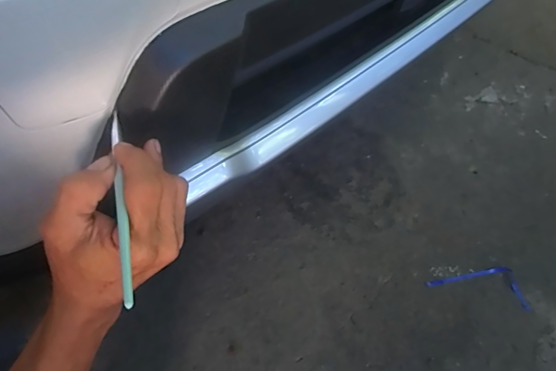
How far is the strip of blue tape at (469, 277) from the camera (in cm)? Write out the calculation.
Edge pixels: (426, 283), (530, 308)
Actual span ≈ 19.8 cm
Span in the image = √((530 - 426)² + (308 - 283)²) = 107 px
Focal length ≈ 380 px
Depth = focal length × actual span / span in the image = 380 × 19.8 / 107 = 70.3 cm
